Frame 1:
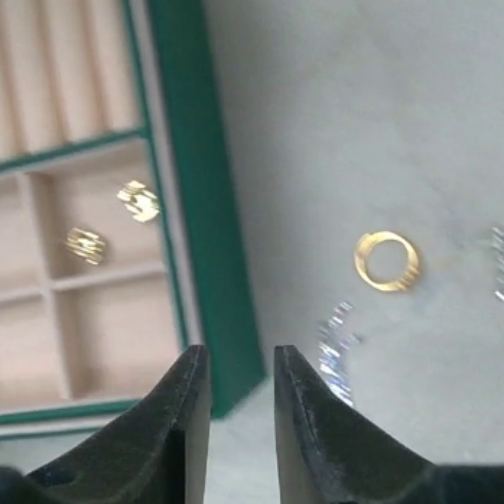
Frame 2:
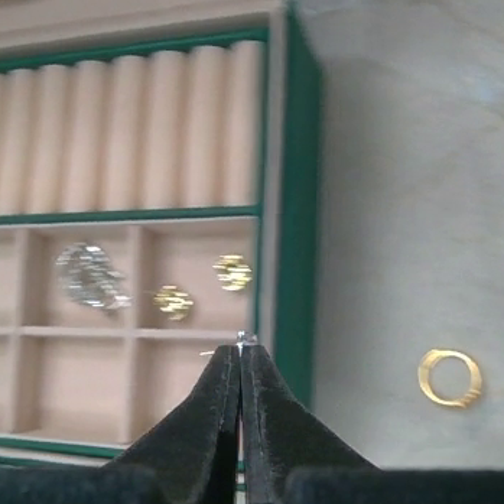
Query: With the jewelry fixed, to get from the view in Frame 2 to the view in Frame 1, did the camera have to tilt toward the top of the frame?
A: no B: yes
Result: A
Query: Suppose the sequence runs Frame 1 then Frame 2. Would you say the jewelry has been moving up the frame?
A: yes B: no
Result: B
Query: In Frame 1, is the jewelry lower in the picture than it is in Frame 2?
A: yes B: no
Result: B
